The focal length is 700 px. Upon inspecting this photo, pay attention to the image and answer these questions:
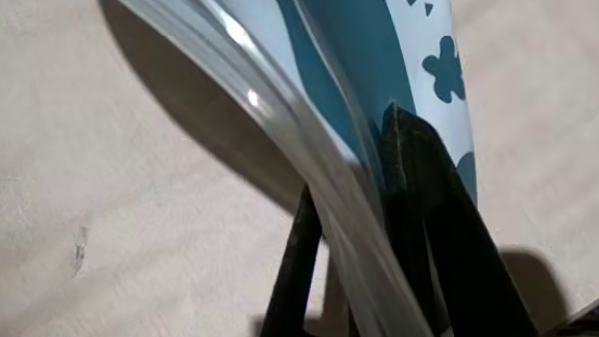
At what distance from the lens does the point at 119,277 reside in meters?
0.16

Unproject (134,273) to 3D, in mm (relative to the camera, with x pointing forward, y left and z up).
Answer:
(158, 37, -23)

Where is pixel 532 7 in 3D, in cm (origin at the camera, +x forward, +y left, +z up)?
(16.0, -5.5, 3.8)

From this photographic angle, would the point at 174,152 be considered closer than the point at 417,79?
No

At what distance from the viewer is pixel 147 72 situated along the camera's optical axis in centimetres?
16.6

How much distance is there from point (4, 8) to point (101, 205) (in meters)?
0.06

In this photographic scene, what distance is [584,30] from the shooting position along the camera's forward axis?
0.518 feet

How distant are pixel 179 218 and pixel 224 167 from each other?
1.5cm

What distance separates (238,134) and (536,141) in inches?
2.66

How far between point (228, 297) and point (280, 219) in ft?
0.07

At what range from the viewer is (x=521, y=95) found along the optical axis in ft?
0.52

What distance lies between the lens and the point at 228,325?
0.506ft

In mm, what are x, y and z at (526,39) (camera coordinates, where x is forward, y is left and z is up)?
(159, -53, 30)

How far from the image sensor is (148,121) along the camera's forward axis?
16.4 centimetres

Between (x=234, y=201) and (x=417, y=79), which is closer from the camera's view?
(x=417, y=79)

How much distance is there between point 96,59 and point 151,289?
0.06 meters

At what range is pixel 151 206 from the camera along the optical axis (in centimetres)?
16.1

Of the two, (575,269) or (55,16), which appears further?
(55,16)

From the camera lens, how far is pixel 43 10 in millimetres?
172

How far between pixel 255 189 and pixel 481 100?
0.06m

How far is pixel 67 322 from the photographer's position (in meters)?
0.16
